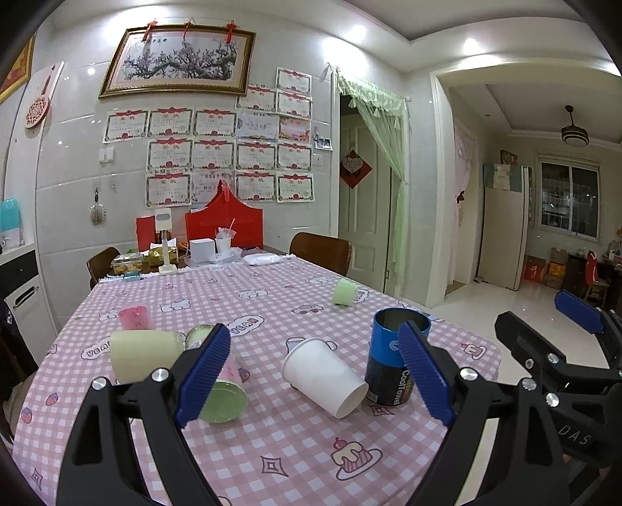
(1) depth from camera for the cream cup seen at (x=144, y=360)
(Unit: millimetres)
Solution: 229
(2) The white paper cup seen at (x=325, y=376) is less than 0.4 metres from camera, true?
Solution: yes
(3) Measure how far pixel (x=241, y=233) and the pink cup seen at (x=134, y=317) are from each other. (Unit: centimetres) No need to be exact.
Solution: 93
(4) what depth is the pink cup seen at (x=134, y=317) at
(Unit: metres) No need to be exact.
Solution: 0.31
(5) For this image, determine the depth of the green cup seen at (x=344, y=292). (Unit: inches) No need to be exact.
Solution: 21
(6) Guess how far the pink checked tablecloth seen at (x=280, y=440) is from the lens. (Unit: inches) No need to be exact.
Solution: 8
